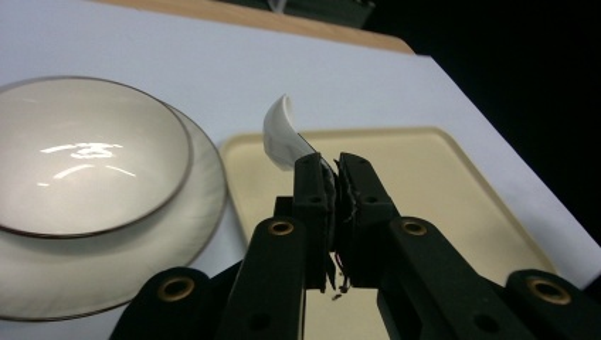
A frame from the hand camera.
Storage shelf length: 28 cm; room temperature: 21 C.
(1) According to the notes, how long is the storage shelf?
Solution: 28 cm
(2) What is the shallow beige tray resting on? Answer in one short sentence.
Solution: The beige tray is resting on a white surface.
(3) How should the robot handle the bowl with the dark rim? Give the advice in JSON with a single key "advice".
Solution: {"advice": "Grip the rim gently, lift it slowly and keep it level, since it looks breakable."}
(4) Distance of the white ceramic spoon at column 282, row 132 from camera < 3 inches? Reply YES or NO.
Solution: NO
(5) How far is point column 182, row 196 from point column 91, row 173? Use inches. Leave out the unit.
Solution: 2.5
(6) What distance separates the white ceramic spoon at column 282, row 132 from point column 364, row 60? Use inches. Leave out the unit.
Solution: 17.9
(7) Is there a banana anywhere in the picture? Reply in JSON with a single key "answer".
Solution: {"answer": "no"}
